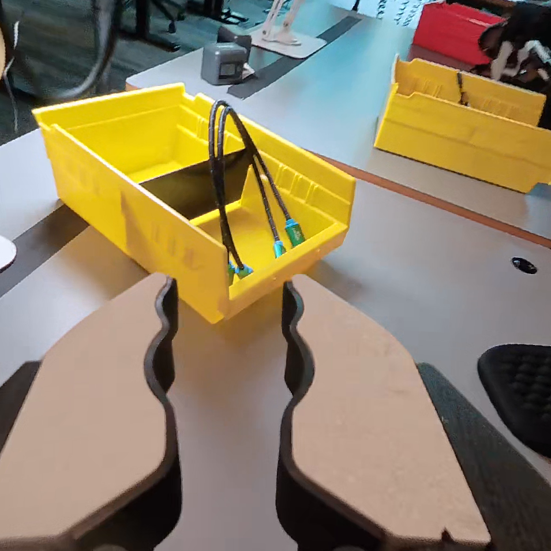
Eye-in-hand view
does the spot at pixel column 259, row 393 exceed 20 centimetres in distance from the camera
Answer:
yes
Say which is more distant from the camera: the spot at pixel column 445, row 19 or the spot at pixel column 375, row 122.
Answer:
That's the spot at pixel column 445, row 19.
Find the distance between the spot at pixel column 236, row 416 and the camera. Use centimetres.
Answer:
Its depth is about 37.7 centimetres.
